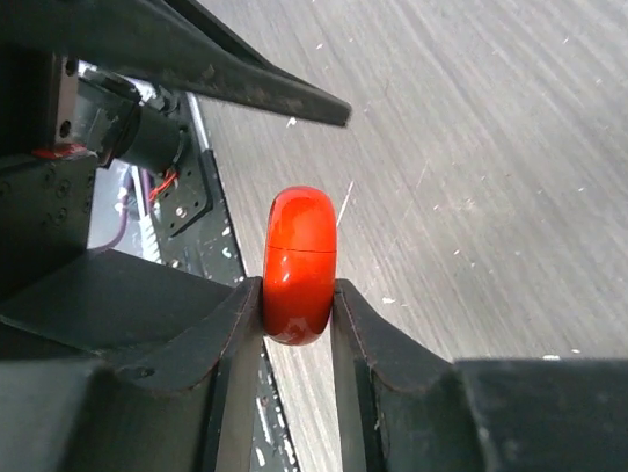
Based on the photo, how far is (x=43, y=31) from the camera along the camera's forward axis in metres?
0.08

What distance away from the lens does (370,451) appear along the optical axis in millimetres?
62

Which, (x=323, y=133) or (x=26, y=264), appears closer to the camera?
(x=26, y=264)

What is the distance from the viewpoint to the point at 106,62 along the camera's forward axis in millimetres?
90

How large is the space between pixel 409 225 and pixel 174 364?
0.26m

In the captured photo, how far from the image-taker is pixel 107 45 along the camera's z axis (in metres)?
0.09

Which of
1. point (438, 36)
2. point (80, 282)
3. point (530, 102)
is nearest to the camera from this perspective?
point (80, 282)

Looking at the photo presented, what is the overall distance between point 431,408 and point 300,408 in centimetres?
31.7

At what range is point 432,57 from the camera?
0.33 metres

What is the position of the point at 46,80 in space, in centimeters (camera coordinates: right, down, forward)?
(-7.8, -4.5, 12.9)

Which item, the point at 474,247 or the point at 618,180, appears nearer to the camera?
the point at 618,180

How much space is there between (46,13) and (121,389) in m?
0.07

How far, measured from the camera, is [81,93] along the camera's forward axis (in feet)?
1.23

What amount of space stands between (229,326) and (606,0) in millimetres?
302

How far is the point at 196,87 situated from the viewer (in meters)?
0.10

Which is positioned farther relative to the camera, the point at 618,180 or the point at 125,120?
the point at 125,120

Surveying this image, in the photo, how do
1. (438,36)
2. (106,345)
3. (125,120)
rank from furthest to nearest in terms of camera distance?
1. (125,120)
2. (438,36)
3. (106,345)

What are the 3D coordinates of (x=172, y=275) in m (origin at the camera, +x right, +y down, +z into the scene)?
(-0.050, 0.014, 0.160)

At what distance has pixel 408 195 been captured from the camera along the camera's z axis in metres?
0.32

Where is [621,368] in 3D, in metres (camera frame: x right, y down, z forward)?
(0.023, 0.010, 0.034)

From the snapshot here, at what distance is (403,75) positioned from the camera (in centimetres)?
34.6

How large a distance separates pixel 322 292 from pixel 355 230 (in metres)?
0.22

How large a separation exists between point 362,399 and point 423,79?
309 millimetres
